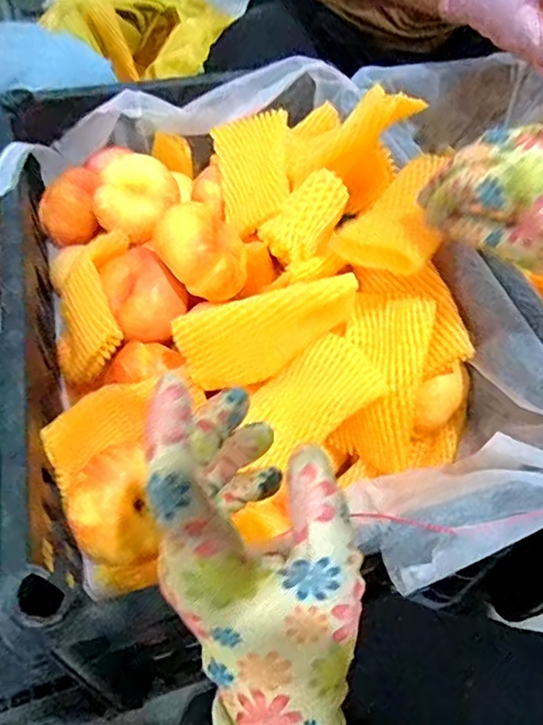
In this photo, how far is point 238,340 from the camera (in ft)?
1.276

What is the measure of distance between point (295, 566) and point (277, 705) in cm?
5.1

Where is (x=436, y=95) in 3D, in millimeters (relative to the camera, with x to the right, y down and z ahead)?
(179, -290, 614)

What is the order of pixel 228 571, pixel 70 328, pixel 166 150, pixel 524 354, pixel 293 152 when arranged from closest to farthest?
pixel 228 571 < pixel 524 354 < pixel 70 328 < pixel 293 152 < pixel 166 150

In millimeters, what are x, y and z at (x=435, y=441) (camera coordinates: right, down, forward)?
(127, 61, 439)

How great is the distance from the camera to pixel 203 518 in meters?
0.205

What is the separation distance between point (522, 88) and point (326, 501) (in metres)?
0.612

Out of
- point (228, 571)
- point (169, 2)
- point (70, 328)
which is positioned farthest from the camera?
point (169, 2)

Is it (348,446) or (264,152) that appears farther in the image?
(264,152)

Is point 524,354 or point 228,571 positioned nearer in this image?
point 228,571

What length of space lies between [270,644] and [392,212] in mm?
317

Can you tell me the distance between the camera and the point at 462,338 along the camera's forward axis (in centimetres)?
39.2

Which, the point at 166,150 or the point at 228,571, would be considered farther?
the point at 166,150

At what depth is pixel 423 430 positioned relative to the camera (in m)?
0.422

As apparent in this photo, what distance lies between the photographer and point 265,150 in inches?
19.70

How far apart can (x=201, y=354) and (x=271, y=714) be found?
23.2cm

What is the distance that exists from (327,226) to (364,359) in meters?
0.103

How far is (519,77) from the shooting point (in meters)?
0.625

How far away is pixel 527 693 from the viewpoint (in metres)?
0.371

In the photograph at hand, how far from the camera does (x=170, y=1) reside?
3.391ft

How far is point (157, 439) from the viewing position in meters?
0.207

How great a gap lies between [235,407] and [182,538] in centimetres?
6.7

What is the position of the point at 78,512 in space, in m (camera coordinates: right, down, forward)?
(-0.121, 0.094, 0.356)
